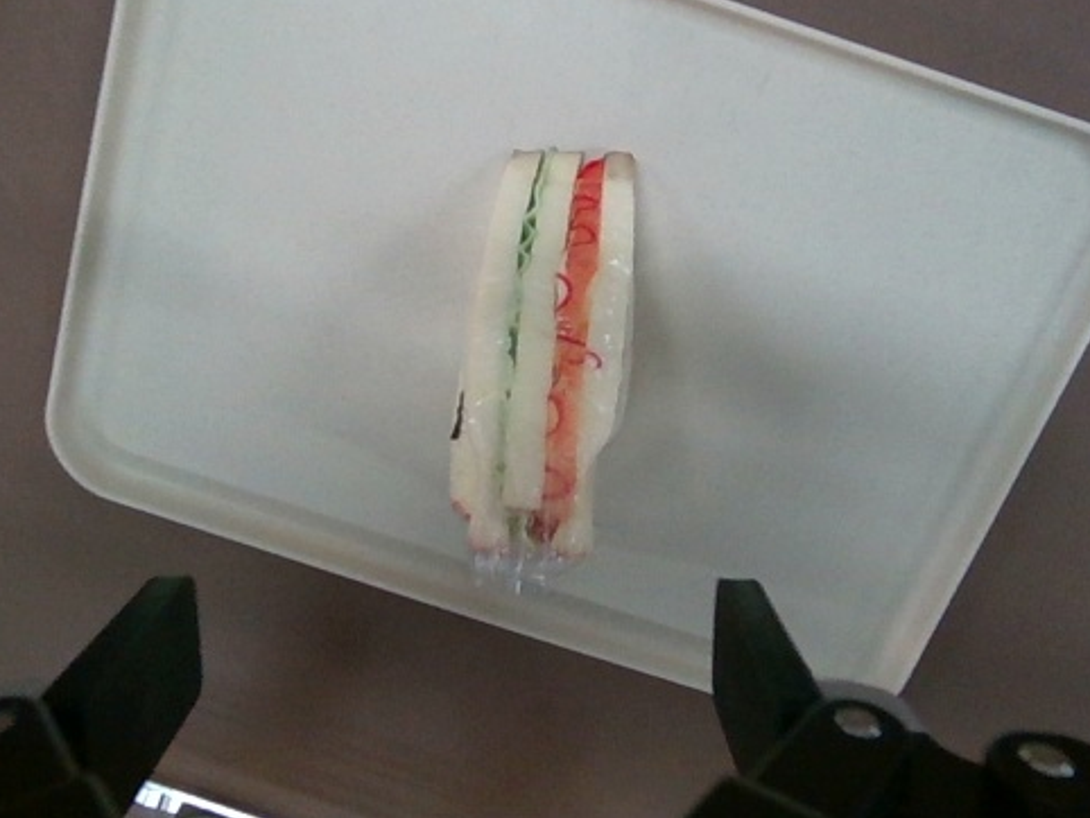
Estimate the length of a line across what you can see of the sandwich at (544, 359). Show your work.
Actual size: about 5.3 cm
Edge pixels: (466, 347), (627, 372)
Size in pixels = sqrt((627 - 466)^2 + (372 - 347)^2) = 163 px
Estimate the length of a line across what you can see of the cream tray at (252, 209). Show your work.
Actual size: about 38.5 cm
Edge pixels: (91, 141), (1027, 452)
Size in pixels = sqrt((1027 - 91)^2 + (452 - 141)^2) = 986 px
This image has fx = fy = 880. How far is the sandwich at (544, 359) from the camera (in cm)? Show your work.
Distance = focal length * actual size / size in pixels = 880 * 5.3 / 163 = 28.6 cm
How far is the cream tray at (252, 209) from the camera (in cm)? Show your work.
Distance = focal length * actual size / size in pixels = 880 * 38.5 / 986 = 34.4 cm
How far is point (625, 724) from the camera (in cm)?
39.4
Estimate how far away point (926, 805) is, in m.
0.097
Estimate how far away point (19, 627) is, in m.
0.407
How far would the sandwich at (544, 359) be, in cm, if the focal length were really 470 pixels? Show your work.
Distance = focal length * actual size / size in pixels = 470 * 5.3 / 163 = 15.3 cm
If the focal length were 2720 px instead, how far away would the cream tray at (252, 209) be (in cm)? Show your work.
Distance = focal length * actual size / size in pixels = 2720 * 38.5 / 986 = 106.2 cm
